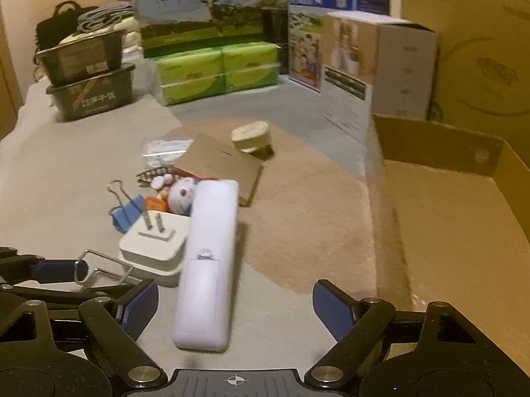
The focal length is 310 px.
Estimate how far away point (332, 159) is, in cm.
39.0
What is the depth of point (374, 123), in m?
0.35
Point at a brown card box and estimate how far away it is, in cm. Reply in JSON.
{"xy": [209, 157], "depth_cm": 34.8}
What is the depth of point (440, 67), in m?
0.36
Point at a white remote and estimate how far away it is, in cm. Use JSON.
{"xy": [204, 292], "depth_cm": 21.0}
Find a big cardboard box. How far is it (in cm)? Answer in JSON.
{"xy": [485, 70], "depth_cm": 29.3}
